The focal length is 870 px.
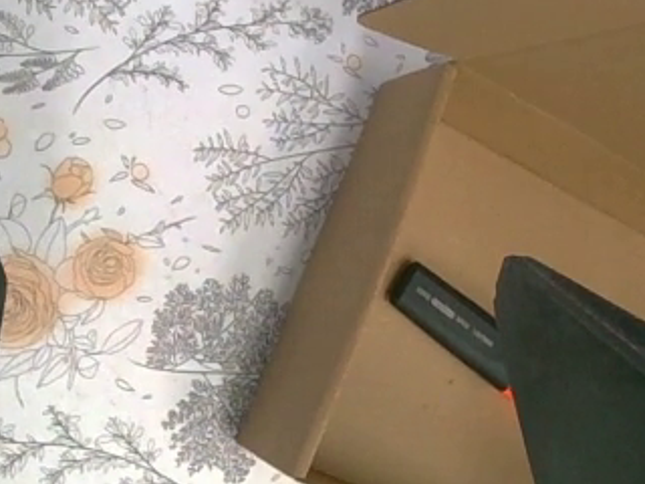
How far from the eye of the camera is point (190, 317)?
38.4 cm

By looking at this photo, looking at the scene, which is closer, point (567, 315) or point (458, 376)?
point (567, 315)

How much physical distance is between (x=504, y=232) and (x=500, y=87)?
3.88 inches

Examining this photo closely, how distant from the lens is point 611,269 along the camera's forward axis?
0.475 meters

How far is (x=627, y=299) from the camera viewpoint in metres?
0.480

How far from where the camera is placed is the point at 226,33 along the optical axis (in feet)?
1.280

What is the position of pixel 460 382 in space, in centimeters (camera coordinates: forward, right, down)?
(43.5, 6.6, 6.7)

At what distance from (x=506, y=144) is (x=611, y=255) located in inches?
3.70

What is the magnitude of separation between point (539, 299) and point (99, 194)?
0.271 meters

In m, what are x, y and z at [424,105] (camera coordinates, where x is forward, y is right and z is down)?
(0.371, 0.043, -0.059)

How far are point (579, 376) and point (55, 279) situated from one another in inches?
11.21

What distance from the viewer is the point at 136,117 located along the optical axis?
1.227ft

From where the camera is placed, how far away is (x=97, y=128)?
36.7cm

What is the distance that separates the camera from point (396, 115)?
38.9 centimetres

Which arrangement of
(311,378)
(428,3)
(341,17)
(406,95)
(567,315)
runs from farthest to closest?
(341,17) → (406,95) → (311,378) → (428,3) → (567,315)

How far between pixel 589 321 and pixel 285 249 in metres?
0.293

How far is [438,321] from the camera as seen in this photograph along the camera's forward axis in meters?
0.417

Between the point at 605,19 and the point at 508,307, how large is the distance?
170 millimetres

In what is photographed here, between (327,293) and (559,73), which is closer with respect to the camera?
(559,73)

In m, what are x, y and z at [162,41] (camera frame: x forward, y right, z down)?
(0.378, -0.072, -0.090)

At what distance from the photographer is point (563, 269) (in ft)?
1.519

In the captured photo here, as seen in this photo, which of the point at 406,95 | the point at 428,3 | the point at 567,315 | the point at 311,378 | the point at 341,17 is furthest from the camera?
the point at 341,17

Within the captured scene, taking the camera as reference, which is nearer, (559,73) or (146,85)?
(559,73)
